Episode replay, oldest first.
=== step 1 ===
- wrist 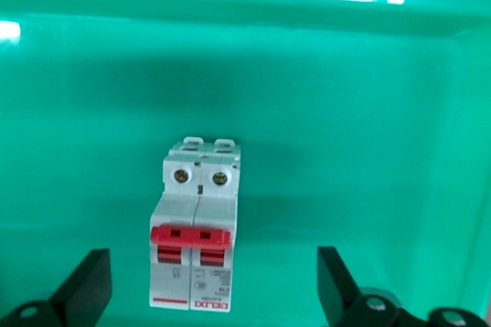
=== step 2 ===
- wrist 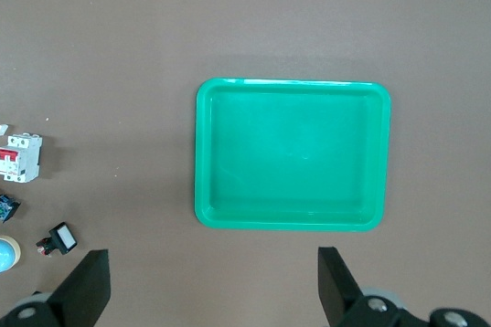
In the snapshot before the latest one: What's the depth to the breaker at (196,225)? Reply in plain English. Looking through the camera, the breaker at (196,225) is about 146 millimetres away.
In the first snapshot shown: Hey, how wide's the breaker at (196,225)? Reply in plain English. The breadth of the breaker at (196,225) is about 35 millimetres.
